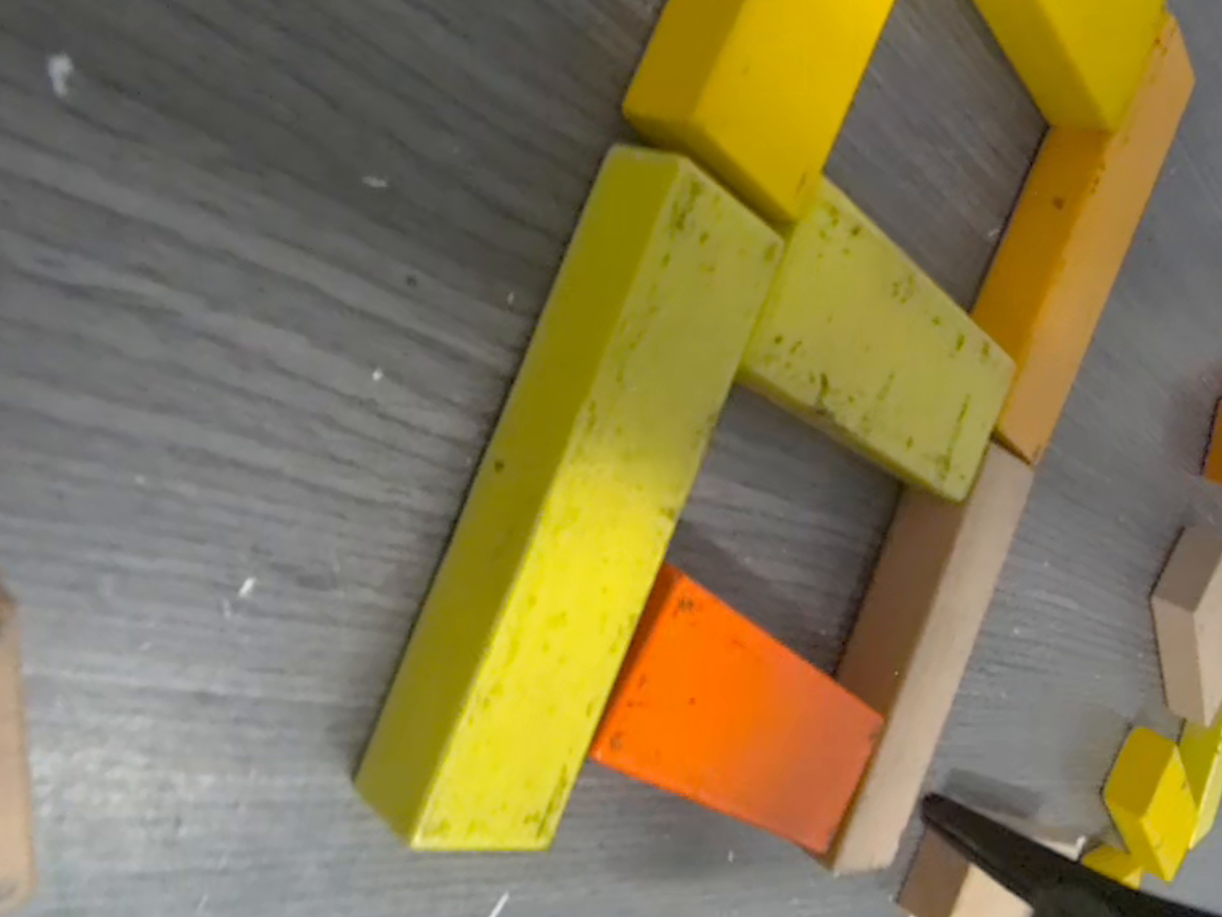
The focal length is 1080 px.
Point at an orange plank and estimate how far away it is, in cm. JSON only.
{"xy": [1092, 179], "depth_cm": 22.2}
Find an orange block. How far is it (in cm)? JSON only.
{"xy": [738, 729], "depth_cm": 17.8}
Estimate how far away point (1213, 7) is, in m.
0.280
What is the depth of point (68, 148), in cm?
10.0
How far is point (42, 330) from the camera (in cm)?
10.2
